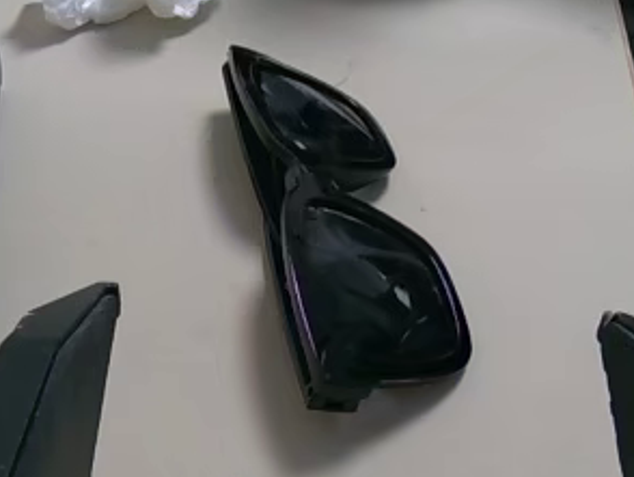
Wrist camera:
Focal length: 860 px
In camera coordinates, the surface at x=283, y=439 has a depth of 8.4 in.
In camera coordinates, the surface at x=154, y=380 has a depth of 8.8 in.
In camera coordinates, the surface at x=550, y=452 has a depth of 8.5 in.
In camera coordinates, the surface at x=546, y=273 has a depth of 10.3 in.
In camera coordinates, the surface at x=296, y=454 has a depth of 8.3 in.
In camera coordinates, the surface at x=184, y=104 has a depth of 12.4 in.
